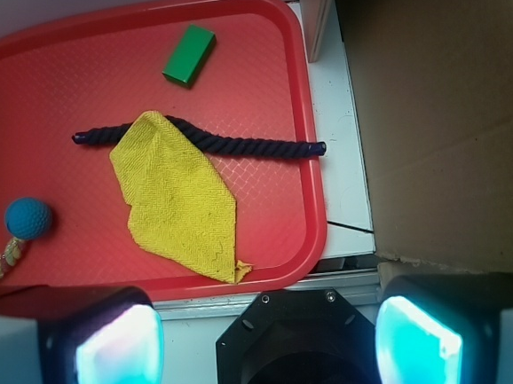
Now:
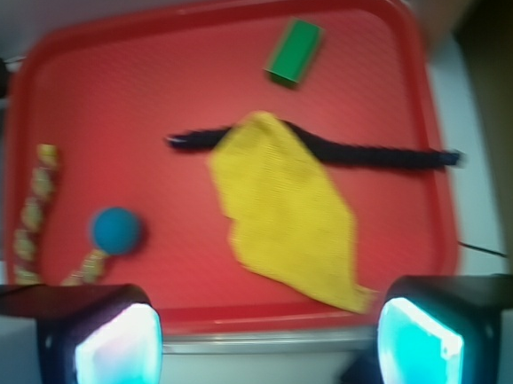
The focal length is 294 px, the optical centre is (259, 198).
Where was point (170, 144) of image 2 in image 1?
[79, 140]
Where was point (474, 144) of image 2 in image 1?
[350, 134]
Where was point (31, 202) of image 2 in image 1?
out of view
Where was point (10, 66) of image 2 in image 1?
out of view
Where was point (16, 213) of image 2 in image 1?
out of view
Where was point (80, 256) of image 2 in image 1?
[4, 240]
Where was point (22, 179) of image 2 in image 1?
out of view
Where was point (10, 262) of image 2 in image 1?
out of view
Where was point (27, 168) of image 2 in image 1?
out of view
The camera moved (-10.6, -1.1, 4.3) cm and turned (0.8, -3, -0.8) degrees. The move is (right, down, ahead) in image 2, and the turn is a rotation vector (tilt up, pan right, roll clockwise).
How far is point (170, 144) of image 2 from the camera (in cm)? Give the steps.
Same point in image 1: (79, 140)
Lens distortion: too large to triangulate
Depth by eye ~ 32.3 cm
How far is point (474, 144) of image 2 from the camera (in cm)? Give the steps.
Same point in image 1: (350, 134)
Lens distortion: too large to triangulate
Depth by eye ~ 30.6 cm
